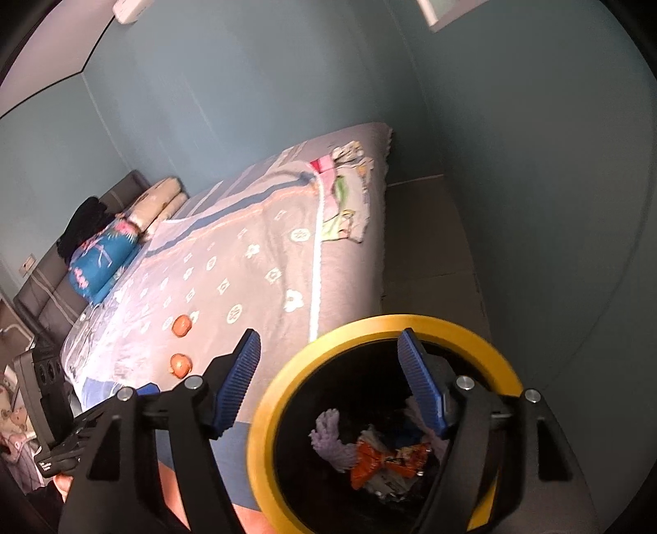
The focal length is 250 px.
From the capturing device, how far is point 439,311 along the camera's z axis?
84.5cm

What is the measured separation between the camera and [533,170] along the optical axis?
0.249m

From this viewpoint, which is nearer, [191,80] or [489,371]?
[489,371]

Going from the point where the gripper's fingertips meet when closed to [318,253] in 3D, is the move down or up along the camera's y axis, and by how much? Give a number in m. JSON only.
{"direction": "up", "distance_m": 0.063}

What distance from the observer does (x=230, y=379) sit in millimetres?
86

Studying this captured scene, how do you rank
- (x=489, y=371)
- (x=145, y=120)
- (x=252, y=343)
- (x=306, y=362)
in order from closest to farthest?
(x=252, y=343)
(x=489, y=371)
(x=306, y=362)
(x=145, y=120)

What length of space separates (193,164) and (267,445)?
7.281ft

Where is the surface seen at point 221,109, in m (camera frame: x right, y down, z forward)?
(-0.780, -1.132, 1.434)

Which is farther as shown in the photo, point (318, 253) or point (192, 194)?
point (192, 194)

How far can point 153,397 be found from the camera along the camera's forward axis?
0.224 ft

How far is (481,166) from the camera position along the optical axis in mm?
540

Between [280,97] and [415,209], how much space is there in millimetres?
1107

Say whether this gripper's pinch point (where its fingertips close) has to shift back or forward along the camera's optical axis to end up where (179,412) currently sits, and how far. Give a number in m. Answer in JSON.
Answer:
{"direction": "back", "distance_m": 0.068}

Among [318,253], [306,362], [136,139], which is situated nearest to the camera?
[306,362]

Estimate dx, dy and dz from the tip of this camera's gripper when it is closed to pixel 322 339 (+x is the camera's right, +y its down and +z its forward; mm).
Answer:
(-10, 47, 149)

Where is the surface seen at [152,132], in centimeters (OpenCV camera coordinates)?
(-159.0, -120.1, 160.2)

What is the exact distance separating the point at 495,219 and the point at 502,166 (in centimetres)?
18.3

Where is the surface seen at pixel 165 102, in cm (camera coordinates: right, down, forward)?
(-134.5, -133.2, 139.5)

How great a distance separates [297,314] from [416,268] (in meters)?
0.755

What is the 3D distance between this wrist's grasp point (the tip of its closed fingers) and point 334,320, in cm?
29.7

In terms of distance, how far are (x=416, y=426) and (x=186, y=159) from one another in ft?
7.654

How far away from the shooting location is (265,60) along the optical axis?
1.153 metres

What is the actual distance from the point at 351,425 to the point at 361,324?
0.186 meters

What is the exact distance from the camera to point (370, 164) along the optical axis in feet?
2.804

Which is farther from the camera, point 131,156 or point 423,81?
point 131,156

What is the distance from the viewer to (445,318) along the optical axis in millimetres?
816

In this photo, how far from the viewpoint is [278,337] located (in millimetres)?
393
